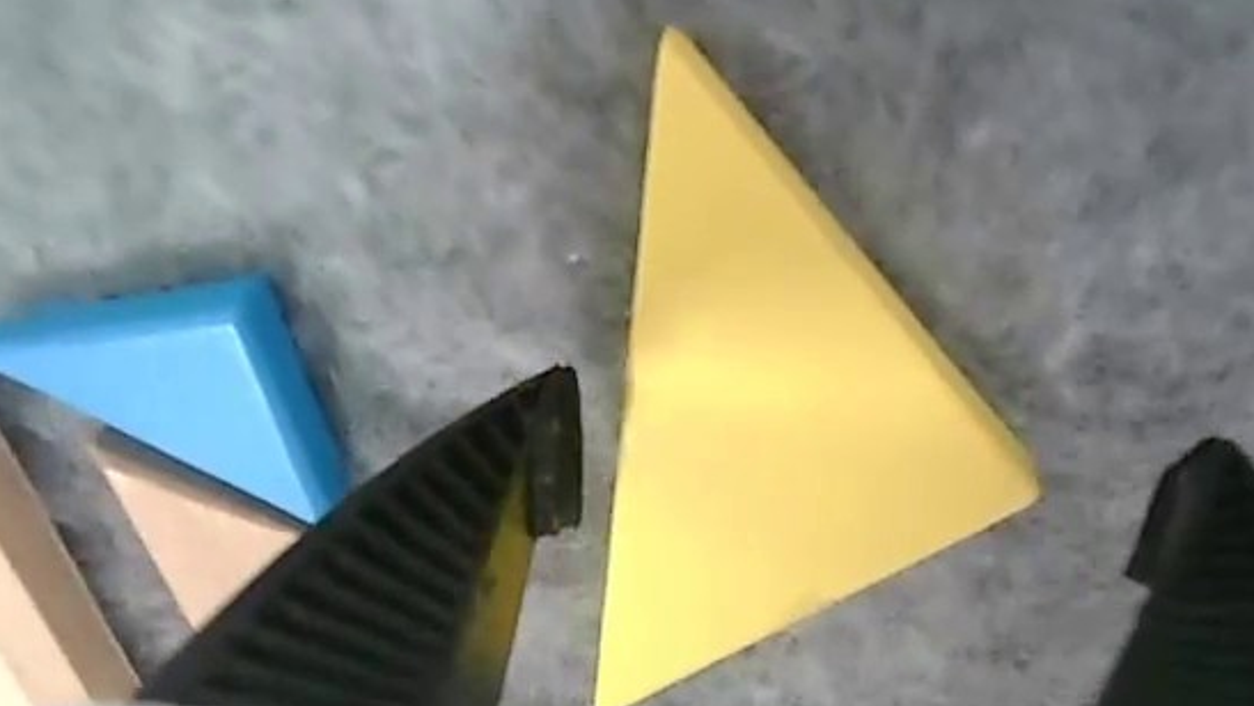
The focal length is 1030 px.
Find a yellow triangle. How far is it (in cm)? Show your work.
Pixel: (808, 445)
Opposite edges: (629, 371), (987, 406)
Apparent span = √((987 − 629)² + (406 − 371)²) = 360 px
Physical span ≈ 4.2 cm
Distance = focal length × physical span / apparent span = 1030 × 4.2 / 360 = 12.0 cm
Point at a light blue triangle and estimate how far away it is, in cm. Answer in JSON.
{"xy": [191, 370], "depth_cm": 12.0}
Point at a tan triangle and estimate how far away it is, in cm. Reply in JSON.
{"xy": [212, 542], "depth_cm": 13.2}
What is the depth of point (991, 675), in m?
0.150
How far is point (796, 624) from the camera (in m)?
0.147
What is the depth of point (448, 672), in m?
0.082
